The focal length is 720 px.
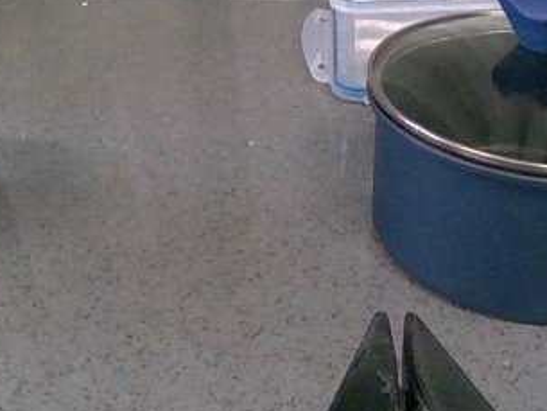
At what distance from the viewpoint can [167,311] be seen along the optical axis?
0.347 m

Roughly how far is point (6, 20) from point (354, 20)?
0.379 m

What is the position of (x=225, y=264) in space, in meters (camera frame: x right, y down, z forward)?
(-0.025, 0.030, 0.374)

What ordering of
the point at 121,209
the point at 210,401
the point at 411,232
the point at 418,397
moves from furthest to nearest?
1. the point at 121,209
2. the point at 411,232
3. the point at 210,401
4. the point at 418,397

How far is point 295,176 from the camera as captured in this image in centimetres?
44.2

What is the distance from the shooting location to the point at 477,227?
0.304 meters

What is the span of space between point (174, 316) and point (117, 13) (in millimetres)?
444

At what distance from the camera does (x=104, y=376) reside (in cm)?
31.6

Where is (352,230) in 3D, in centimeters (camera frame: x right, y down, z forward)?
(4.4, 1.3, 39.3)

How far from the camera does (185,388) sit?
1.009 ft

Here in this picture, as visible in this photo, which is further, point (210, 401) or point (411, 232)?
point (411, 232)

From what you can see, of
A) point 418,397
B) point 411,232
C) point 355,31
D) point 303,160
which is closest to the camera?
point 418,397

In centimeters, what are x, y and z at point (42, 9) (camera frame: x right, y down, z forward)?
(-23.0, -19.6, 71.8)

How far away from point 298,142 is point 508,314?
0.656 ft

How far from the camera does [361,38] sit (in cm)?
49.7

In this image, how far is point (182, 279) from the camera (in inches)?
14.43

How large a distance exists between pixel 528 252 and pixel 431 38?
0.139 meters

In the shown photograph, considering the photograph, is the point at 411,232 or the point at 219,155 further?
the point at 219,155

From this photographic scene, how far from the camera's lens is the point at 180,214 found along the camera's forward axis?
41.3 centimetres

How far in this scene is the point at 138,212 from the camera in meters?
0.417

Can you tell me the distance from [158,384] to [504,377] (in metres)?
0.147

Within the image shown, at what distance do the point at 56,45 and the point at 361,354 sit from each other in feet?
1.995

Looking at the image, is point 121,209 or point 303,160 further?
point 303,160
